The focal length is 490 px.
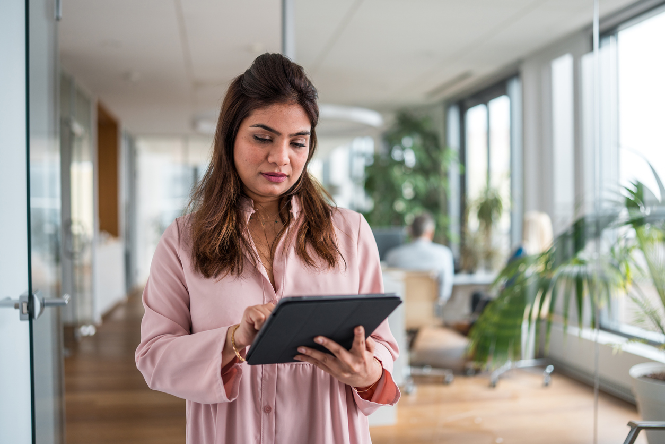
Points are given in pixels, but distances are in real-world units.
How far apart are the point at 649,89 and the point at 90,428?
3.17 meters

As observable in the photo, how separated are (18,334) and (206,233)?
0.81 meters

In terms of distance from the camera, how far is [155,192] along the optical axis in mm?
7094

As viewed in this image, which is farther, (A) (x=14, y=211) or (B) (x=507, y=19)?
(B) (x=507, y=19)

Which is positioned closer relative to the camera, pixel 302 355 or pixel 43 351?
pixel 302 355

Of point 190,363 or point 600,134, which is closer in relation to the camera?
point 190,363

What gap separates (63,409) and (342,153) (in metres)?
1.58

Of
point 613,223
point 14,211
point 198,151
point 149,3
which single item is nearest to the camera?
point 14,211

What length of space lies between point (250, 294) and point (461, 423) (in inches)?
83.1

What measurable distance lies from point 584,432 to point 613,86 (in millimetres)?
1781

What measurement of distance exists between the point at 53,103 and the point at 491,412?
8.75ft

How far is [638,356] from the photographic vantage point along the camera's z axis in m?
2.36

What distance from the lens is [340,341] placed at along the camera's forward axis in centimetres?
88

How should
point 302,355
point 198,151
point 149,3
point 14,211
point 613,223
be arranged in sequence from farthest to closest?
point 198,151
point 613,223
point 149,3
point 14,211
point 302,355

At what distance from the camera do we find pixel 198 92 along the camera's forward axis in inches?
164

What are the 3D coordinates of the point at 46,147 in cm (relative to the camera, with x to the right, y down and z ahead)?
(-94, -24, 161)

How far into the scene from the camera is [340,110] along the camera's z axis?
2.42 meters

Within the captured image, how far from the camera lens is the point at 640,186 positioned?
2.38 meters

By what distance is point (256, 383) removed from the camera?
1.08m

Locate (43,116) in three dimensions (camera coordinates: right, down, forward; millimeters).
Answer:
(-950, -348, 1621)

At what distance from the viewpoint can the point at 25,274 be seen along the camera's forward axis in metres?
1.48

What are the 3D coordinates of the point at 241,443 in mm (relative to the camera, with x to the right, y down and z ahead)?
(-196, 475, 1060)

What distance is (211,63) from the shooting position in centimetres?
274
